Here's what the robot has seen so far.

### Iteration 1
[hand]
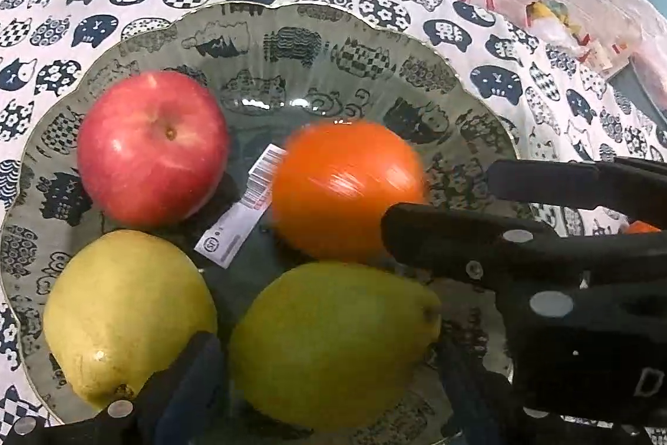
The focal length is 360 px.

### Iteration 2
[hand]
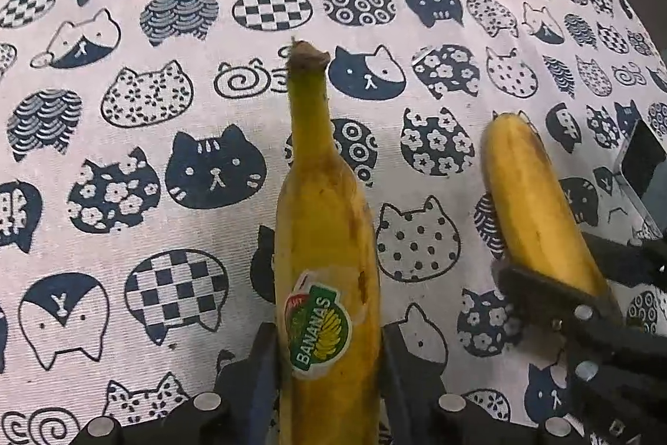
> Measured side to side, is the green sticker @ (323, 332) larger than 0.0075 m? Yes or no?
yes
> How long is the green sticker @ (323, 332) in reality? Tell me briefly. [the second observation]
around 0.026 m
